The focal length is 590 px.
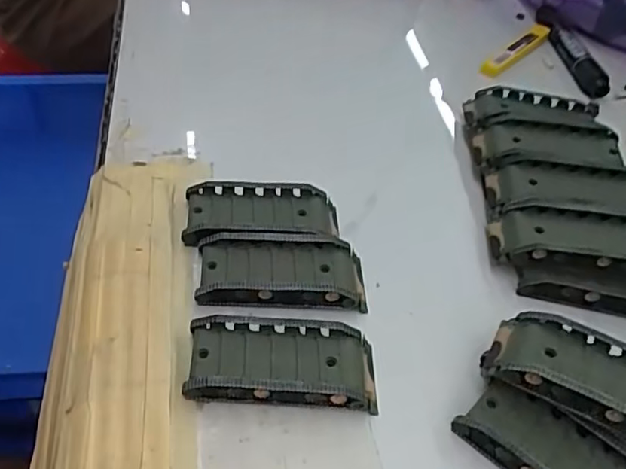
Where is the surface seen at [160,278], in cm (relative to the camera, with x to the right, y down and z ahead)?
(-8.9, 2.5, 33.3)

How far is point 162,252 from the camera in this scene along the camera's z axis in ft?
1.13

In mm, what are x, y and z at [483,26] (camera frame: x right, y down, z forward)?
(189, -233, 714)

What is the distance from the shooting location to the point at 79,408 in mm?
269

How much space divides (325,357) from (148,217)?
14.8 cm

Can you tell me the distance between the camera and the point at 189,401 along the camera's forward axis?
0.936ft

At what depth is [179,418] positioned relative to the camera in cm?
27.8

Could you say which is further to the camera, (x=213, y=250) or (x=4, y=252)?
(x=4, y=252)

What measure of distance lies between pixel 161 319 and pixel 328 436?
0.11 m

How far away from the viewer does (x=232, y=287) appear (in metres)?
0.32

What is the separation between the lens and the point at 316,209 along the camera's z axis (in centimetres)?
38.2

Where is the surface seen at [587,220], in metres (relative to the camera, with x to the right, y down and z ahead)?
(0.170, -0.008, 0.394)

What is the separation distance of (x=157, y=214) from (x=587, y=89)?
0.39 metres

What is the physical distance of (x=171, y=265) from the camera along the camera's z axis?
34.3 cm

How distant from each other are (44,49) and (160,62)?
0.881 ft

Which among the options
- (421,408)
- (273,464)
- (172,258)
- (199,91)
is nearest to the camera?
(273,464)

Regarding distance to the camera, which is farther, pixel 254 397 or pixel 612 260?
pixel 612 260

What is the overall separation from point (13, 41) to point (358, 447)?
98.5cm

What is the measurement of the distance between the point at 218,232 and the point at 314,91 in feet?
1.85

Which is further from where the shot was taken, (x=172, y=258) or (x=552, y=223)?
(x=552, y=223)

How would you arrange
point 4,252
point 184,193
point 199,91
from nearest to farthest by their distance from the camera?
1. point 184,193
2. point 4,252
3. point 199,91

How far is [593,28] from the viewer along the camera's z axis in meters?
0.61

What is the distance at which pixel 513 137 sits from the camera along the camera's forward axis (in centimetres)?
44.2
